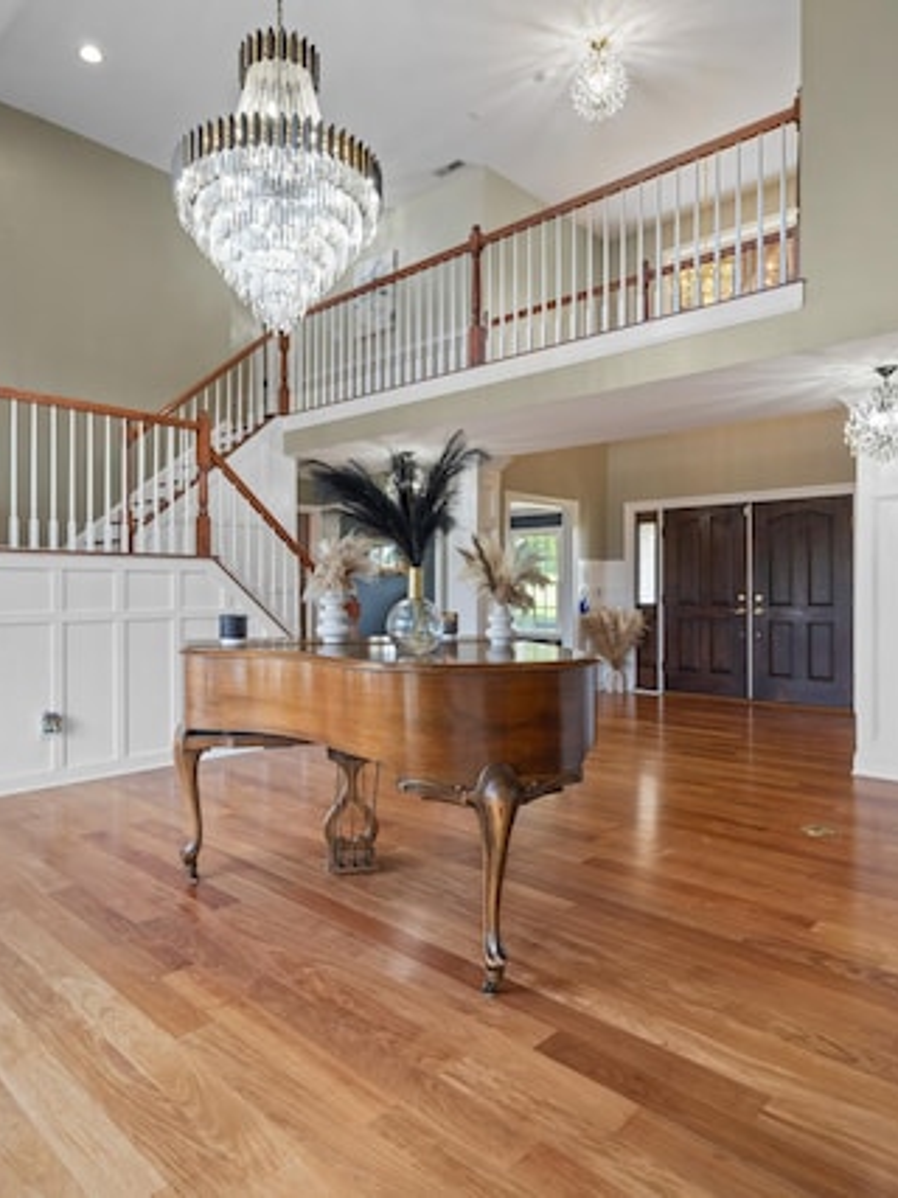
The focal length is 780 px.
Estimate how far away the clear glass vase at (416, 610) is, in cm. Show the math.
Opposite edges: (407, 569), (438, 648)
Real size ~ 33.6 cm
Apparent size = sqrt((438 - 407)**2 + (648 - 569)**2) = 85 px
Depth = focal length * real size / apparent size = 780 * 33.6 / 85 = 308.3 cm
